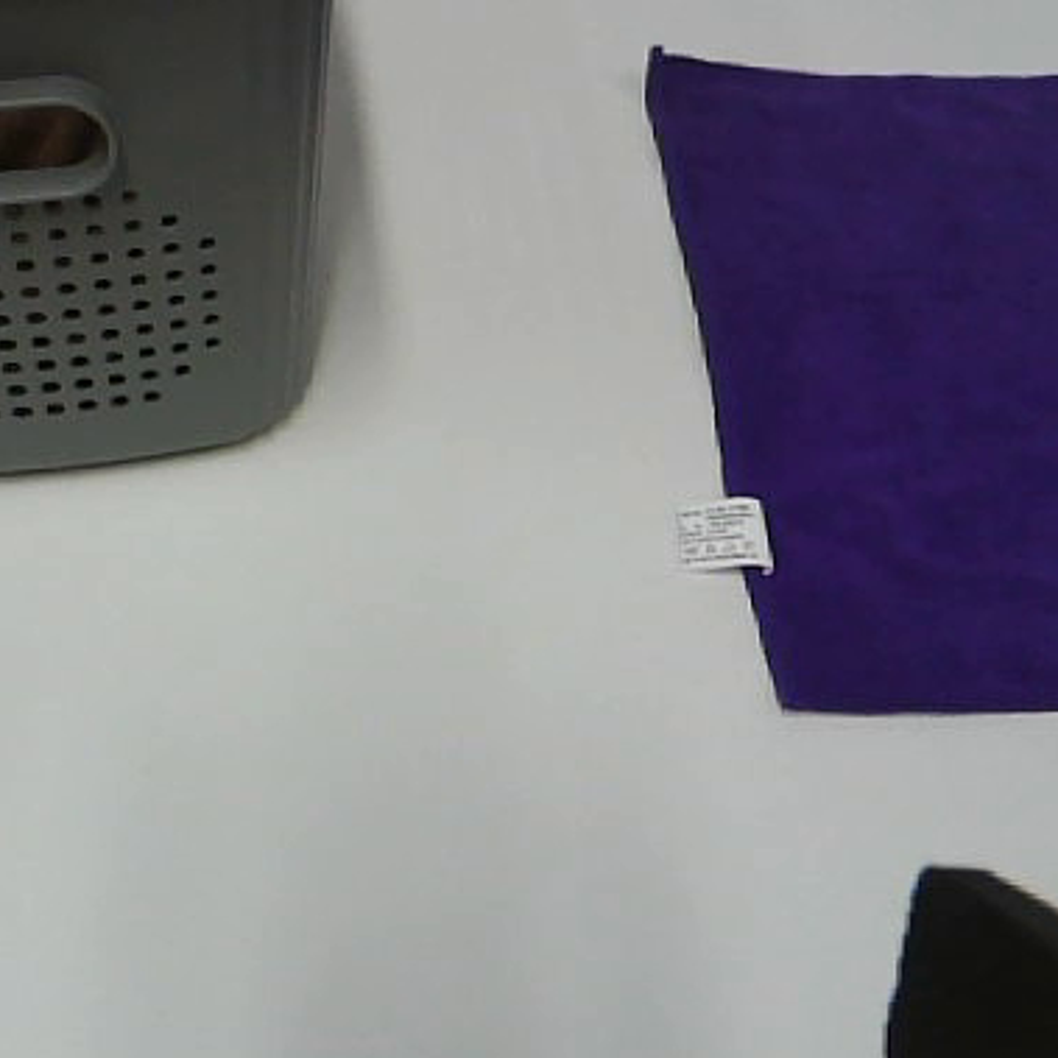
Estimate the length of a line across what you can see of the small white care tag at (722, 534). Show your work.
True size ~ 2.8 cm
Opposite edges: (679, 534), (766, 534)
Apparent size = 766 - 679 = 87 px
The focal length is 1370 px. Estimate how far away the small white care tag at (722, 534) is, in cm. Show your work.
Distance from the camera = focal length * true size / apparent size = 1370 * 2.8 / 87 = 44.1 cm
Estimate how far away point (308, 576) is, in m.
0.445
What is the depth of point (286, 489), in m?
0.465
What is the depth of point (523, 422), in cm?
48.6
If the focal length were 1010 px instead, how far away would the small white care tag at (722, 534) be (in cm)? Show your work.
Distance from the camera = focal length * true size / apparent size = 1010 * 2.8 / 87 = 32.5 cm
